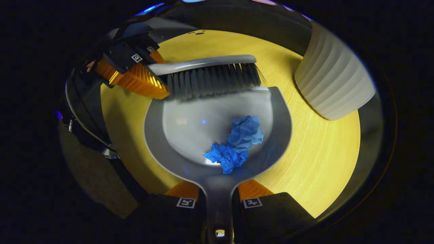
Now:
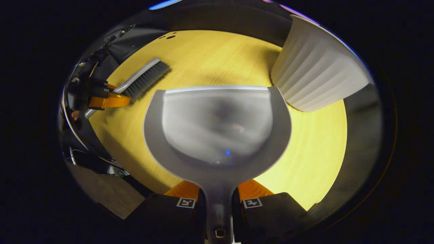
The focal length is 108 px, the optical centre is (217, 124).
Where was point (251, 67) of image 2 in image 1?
[275, 67]
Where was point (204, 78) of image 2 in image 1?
hidden
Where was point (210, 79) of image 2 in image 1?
hidden
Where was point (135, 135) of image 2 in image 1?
[136, 114]
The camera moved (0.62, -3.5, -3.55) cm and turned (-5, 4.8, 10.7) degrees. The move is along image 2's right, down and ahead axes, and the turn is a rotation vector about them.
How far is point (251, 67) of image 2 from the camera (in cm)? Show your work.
Match in image 1: (275, 67)
Lens distortion: too large to triangulate
Depth ≈ 24.7 cm
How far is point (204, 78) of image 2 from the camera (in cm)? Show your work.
Match in image 1: hidden, so can't triangulate
Depth ≈ 23.5 cm
